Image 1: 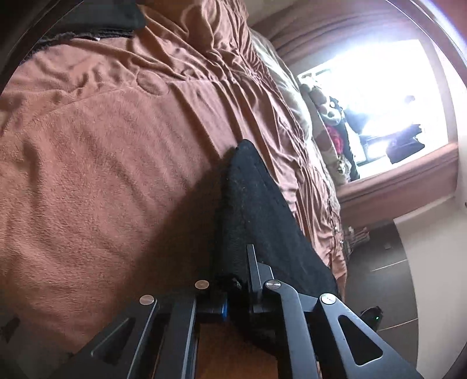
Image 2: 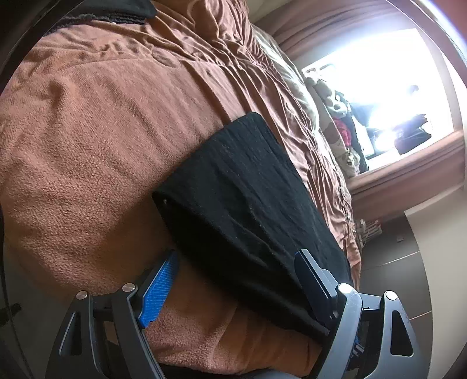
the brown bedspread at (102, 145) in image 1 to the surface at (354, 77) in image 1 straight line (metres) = 2.388
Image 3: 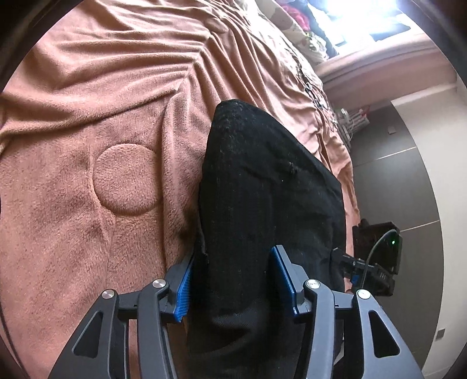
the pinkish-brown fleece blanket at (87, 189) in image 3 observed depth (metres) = 0.083
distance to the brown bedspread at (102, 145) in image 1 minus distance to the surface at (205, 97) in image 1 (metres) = -0.168
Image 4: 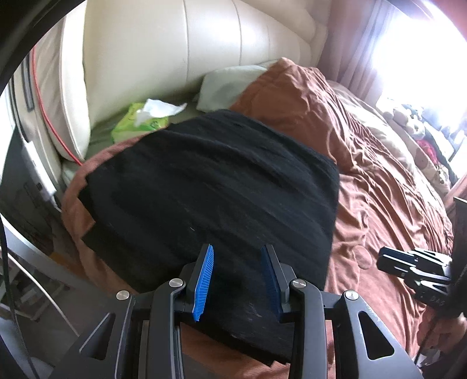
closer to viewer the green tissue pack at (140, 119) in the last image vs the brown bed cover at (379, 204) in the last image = green tissue pack
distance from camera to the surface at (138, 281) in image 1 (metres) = 0.115
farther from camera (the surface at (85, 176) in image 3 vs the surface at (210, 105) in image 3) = surface at (210, 105) in image 3
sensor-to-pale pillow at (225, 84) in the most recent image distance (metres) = 0.397
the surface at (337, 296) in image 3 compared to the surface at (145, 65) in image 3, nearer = surface at (337, 296) in image 3
